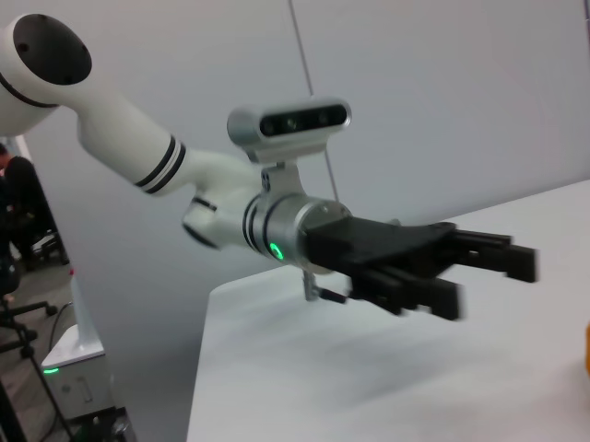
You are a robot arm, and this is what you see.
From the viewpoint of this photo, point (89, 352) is 251.6 cm away.
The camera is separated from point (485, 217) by 93.1 cm.
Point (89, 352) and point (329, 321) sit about 209.5 cm from each other.
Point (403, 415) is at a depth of 50.6 cm.
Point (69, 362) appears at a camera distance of 249.6 cm.
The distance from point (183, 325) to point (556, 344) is 62.7 cm.
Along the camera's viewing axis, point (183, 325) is 97.5 cm out.
